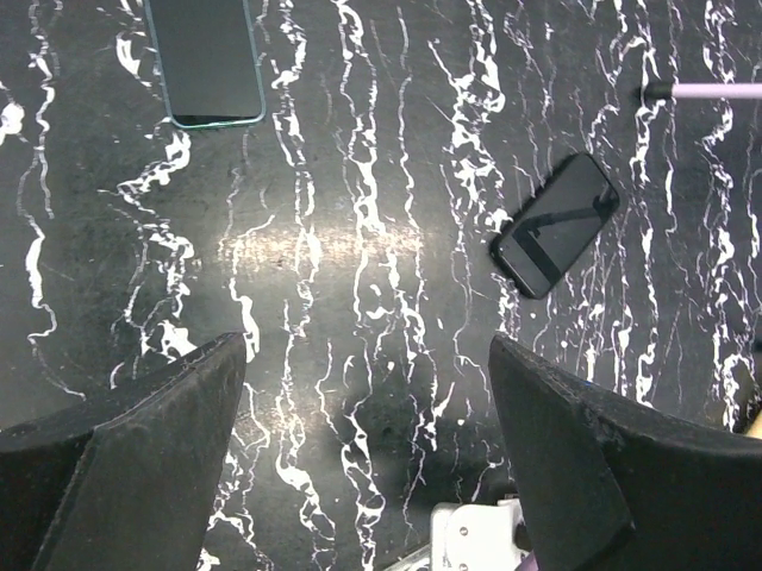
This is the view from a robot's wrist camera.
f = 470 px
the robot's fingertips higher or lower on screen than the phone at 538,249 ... lower
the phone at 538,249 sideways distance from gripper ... 16.1 cm right
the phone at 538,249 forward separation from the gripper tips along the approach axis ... 23.6 cm
